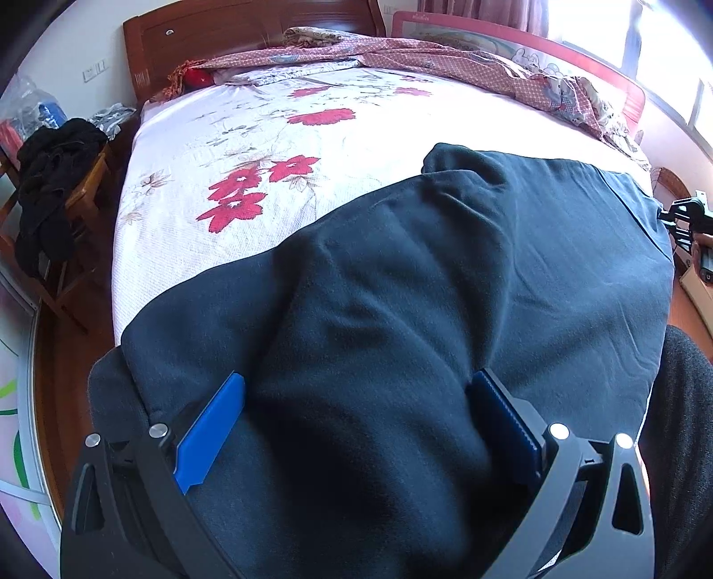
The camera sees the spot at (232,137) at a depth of 12 inches.
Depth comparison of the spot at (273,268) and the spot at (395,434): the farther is the spot at (273,268).
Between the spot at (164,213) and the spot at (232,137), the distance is 7 inches.
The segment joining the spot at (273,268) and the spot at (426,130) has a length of 12 inches.
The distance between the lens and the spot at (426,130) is 12 inches.
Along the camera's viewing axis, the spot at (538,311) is 5 inches out.
